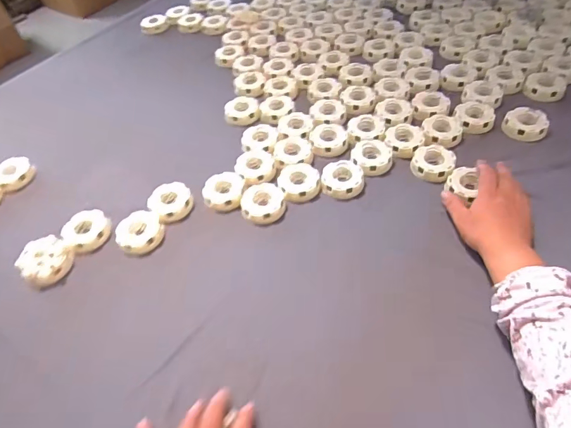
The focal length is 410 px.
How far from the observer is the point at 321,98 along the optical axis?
792 millimetres

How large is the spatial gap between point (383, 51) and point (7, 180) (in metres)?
0.769

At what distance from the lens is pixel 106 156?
77.6cm

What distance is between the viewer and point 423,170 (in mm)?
641

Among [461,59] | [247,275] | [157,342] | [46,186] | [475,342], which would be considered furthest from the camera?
[461,59]

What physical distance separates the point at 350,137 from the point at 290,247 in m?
0.232

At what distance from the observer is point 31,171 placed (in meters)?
0.737

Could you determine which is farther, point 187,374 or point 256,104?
point 256,104

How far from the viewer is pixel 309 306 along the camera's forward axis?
579mm

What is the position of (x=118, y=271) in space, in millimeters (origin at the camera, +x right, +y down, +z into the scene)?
(-245, 84, 602)

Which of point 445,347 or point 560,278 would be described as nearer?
point 560,278

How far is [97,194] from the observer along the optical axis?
70.6 cm

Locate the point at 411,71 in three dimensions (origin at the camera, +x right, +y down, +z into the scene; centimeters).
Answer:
(24.9, -28.3, 81.2)

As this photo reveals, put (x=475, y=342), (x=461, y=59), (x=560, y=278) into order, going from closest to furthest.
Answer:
(x=560, y=278) → (x=475, y=342) → (x=461, y=59)

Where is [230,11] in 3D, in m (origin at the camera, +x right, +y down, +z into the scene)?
(-0.142, -0.517, 1.048)

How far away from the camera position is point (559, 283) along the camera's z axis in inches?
16.65

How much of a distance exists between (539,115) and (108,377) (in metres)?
0.766

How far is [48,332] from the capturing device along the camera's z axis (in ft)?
1.806

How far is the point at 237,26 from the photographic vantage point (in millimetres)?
1010

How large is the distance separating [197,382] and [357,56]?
0.712 metres

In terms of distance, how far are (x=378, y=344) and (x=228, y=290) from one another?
0.221 m

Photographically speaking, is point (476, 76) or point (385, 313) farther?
point (476, 76)

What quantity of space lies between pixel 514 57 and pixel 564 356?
2.160 feet
